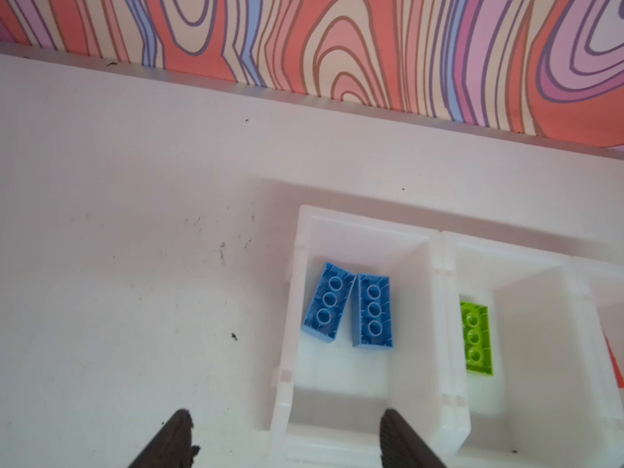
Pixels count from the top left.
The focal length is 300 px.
> Turn the picture a quarter turn counterclockwise: would the green brick at pixel (476, 321) be below or above the blue lego at pixel (332, 293)?
Options: below | above
above
> In a swap of the blue lego at pixel (332, 293) and the green brick at pixel (476, 321), is the blue lego at pixel (332, 293)'s trip across the image toward the right or left?
Options: right | left
right
